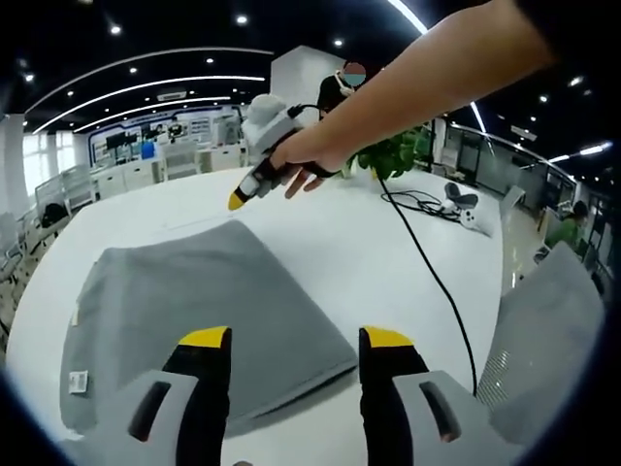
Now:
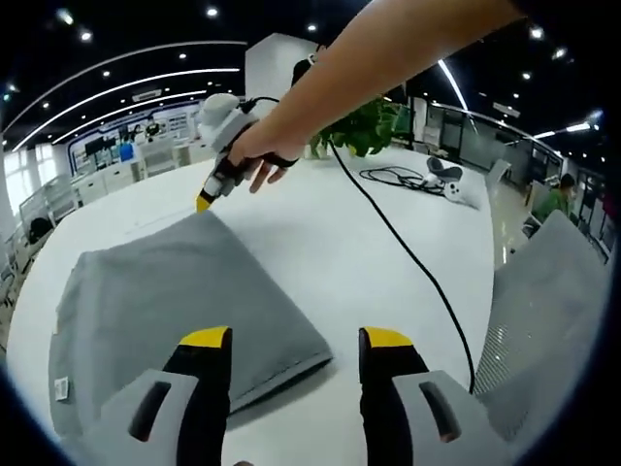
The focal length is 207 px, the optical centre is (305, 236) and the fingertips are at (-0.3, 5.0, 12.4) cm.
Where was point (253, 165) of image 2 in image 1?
[292, 171]
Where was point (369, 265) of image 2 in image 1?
[391, 283]
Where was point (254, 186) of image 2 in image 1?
[290, 192]
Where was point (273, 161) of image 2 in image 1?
[312, 170]
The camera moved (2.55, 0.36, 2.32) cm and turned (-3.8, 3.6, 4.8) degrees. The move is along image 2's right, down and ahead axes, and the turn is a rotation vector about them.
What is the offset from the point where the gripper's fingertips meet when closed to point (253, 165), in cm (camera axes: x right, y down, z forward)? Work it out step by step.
Same point in image 1: (292, 171)
Lens distortion: too large to triangulate
Depth by eye: about 30.4 cm
Right of the camera: about -8.2 cm
Down from the camera: about -11.2 cm
From the fingertips = (right, down, depth) - fingertips = (-8.2, -11.2, 30.4) - (-0.3, 5.0, 12.4) = (-7.9, -16.2, 18.0) cm
Between the fingers? no
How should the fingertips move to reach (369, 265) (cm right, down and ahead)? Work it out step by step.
Same point in image 1: (391, 283)
Lens distortion: small
Without the rotation = (391, 283) rotated by (3.8, -3.6, -4.8) degrees = (378, 261)
Parallax in x = 378 - 369 = 9 px, too small to triangulate
Depth by eye: about 26.9 cm
Right of the camera: about 8.6 cm
Down from the camera: about 3.9 cm
From the fingertips = (right, down, depth) - fingertips = (8.6, 3.9, 26.9) - (-0.3, 5.0, 12.4) = (8.9, -1.1, 14.5) cm
Between the fingers? no
